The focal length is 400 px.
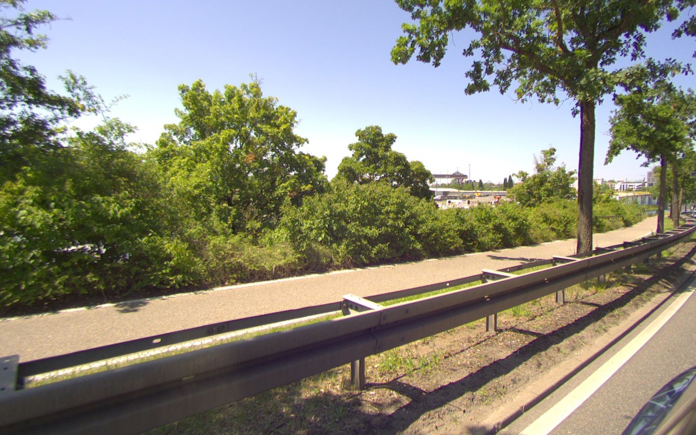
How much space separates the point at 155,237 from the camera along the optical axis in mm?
5541

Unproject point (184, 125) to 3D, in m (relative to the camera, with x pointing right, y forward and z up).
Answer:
(-4.18, 10.01, 2.26)

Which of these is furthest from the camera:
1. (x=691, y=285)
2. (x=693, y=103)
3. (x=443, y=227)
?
(x=693, y=103)

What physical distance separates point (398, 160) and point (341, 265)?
986cm

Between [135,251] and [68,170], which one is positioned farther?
[68,170]

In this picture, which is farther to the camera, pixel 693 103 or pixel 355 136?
pixel 693 103

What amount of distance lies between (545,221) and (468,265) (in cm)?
878

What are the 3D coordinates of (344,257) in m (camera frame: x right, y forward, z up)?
(-0.07, 7.66, -0.74)

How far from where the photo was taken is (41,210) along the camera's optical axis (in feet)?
15.5

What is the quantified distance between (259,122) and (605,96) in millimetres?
7609

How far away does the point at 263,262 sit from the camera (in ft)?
21.3

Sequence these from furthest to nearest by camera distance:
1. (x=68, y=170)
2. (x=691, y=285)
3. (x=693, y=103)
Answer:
(x=693, y=103) → (x=691, y=285) → (x=68, y=170)

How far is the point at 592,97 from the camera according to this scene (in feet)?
26.0

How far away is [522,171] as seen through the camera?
84.8ft

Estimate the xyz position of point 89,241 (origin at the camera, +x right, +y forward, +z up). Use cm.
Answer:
(-397, 605, -35)

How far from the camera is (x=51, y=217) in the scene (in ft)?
16.0

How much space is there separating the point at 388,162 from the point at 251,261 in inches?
444

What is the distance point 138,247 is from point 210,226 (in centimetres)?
155

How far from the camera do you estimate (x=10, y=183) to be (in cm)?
486

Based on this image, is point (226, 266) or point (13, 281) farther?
point (226, 266)

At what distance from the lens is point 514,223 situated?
1297 cm

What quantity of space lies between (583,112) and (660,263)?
4.41m

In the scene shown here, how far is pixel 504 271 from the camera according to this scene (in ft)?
25.1
